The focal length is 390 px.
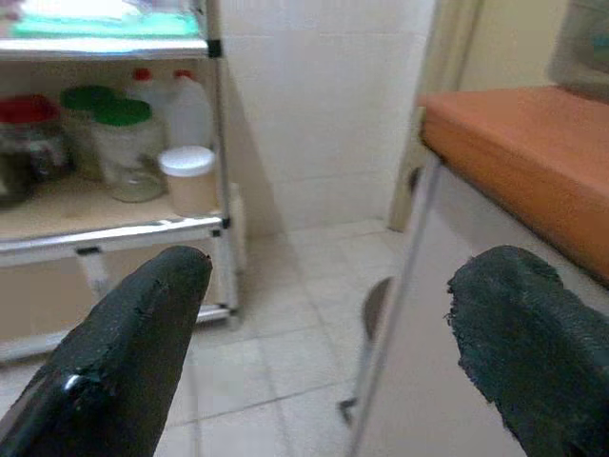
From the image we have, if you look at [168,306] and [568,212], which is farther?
[568,212]

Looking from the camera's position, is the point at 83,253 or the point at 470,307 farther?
the point at 83,253

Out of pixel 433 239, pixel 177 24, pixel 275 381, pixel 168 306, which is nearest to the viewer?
pixel 168 306

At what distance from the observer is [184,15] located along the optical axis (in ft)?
2.410

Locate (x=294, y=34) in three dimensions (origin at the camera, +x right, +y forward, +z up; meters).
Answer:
(-0.026, 1.002, 0.493)

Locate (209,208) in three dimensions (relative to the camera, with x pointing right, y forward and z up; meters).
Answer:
(-0.204, 0.834, 0.035)

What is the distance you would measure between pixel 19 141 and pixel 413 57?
102.5 centimetres

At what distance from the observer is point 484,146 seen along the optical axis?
24.9 centimetres

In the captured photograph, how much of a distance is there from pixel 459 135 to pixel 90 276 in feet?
2.602

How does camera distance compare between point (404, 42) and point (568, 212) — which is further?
point (404, 42)

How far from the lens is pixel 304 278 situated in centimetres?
117.4

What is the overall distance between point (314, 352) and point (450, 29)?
2.984 feet

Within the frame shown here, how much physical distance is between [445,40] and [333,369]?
0.902 meters

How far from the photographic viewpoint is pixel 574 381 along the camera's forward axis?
6.0cm

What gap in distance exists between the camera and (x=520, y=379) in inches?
2.87

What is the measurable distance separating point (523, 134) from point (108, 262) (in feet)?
2.609

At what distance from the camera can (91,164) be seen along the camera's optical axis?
2.956ft

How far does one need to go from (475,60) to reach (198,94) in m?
0.724

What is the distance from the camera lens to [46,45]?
58.6 centimetres

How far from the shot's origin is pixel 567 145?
0.233 meters

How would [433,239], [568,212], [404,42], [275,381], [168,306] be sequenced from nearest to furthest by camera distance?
1. [168,306]
2. [568,212]
3. [433,239]
4. [275,381]
5. [404,42]

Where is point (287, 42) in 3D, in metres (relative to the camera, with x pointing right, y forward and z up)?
(-0.044, 1.007, 0.475)

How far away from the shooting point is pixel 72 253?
76.8 cm
